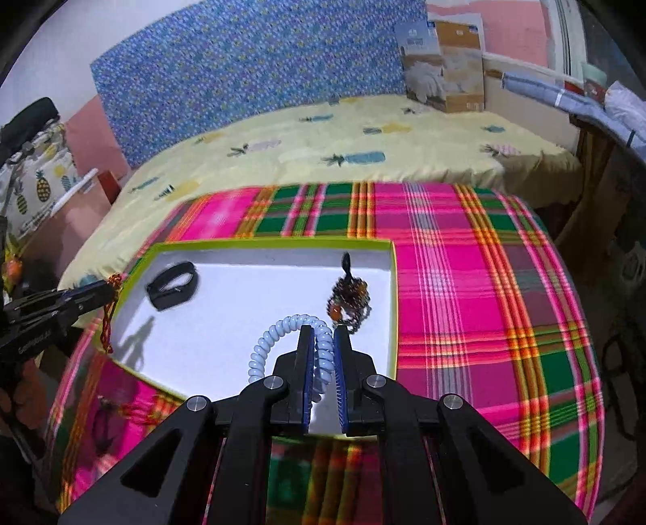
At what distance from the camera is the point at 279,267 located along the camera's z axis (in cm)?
24.1

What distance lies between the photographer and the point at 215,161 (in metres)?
0.767

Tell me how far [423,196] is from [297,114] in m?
1.062

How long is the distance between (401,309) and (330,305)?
0.187 ft

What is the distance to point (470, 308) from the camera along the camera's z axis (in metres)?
0.177

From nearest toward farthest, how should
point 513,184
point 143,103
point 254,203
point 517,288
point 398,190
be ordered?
point 517,288 → point 398,190 → point 254,203 → point 513,184 → point 143,103

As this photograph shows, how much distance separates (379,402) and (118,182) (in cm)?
164.5

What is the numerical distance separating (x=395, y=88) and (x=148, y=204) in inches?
56.01

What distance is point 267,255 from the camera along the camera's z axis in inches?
9.33

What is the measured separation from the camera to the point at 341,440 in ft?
0.419

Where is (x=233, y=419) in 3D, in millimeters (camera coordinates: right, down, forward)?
(-26, 43, 60)

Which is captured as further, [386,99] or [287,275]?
[386,99]

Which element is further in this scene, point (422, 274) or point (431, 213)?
point (431, 213)

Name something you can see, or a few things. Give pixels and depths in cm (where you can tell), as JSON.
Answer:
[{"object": "dark beaded bracelet", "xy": [348, 301]}, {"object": "pale blue spiral hair tie", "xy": [276, 334]}, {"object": "plaid cloth", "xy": [464, 283], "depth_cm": 19.4}, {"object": "black band", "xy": [173, 285]}]

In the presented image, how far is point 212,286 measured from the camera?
0.238m

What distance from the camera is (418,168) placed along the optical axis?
1.648 ft

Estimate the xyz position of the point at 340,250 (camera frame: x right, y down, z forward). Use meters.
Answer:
(0.016, -0.018, 0.216)

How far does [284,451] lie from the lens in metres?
0.128
